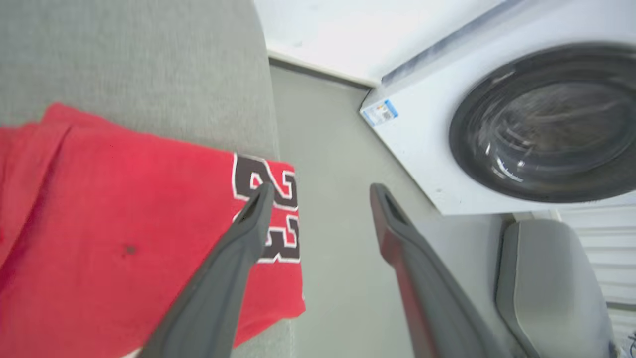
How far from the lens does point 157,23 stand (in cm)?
20.3

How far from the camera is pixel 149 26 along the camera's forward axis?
19.8 cm

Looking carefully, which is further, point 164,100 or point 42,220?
point 164,100

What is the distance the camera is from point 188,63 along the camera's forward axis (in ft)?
0.700

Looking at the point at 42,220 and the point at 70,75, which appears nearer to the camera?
the point at 42,220

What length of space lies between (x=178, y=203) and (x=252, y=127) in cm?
10.9

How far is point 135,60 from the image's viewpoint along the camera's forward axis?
0.607 ft

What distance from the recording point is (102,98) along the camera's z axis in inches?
6.55

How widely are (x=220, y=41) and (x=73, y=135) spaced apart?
0.539 feet

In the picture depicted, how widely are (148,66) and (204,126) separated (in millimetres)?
61

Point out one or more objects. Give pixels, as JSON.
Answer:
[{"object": "white washing machine", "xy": [422, 148]}, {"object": "pale floor", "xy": [328, 148]}]

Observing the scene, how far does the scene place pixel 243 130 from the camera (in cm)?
23.6

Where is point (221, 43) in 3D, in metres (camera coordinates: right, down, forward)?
(-0.095, -0.134, 0.243)

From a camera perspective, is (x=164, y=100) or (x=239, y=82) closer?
(x=164, y=100)

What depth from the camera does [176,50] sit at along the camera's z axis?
0.684ft

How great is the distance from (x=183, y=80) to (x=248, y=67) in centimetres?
7.4

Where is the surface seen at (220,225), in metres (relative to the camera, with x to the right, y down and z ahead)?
(-0.069, 0.036, 0.176)

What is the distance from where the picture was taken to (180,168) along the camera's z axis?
16.5 centimetres
